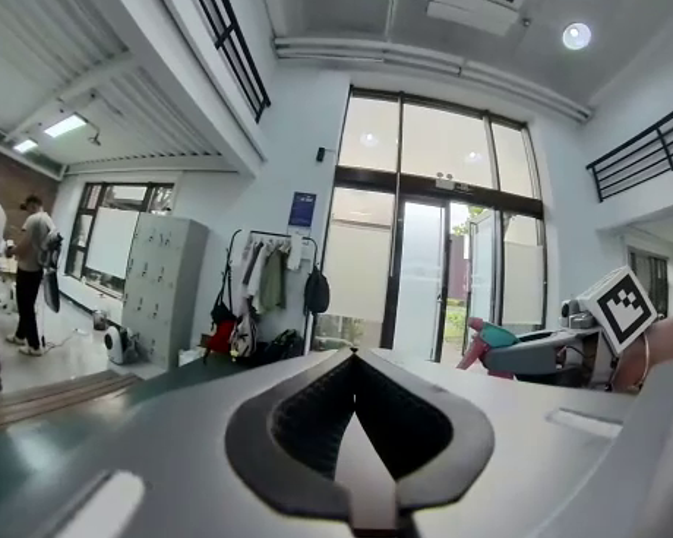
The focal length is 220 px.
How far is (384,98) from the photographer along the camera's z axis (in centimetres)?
301.9

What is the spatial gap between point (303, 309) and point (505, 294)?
8.997 ft

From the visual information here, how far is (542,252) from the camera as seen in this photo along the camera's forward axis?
2.64 meters

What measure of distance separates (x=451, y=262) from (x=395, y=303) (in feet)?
3.54

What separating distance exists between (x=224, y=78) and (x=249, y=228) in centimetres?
168.2

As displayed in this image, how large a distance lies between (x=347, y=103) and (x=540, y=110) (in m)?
3.63

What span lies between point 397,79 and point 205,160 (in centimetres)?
324.0

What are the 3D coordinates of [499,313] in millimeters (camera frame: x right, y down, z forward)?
(2212, 665, 2593)

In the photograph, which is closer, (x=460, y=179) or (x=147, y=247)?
(x=147, y=247)

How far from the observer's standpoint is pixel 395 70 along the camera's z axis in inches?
105.62

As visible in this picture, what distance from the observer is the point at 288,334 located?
7.708ft

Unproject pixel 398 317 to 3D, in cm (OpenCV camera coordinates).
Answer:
(79.1, 64.2, 277.9)

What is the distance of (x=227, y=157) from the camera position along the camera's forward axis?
2.23 m

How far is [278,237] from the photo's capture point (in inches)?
95.82

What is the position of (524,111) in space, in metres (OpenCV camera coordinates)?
(3.365, -2.771, 2.585)

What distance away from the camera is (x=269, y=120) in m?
2.77

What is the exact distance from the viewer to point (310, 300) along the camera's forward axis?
2.26 metres

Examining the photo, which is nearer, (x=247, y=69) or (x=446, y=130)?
(x=247, y=69)

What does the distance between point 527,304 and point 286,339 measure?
332.0 cm

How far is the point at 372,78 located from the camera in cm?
283.5
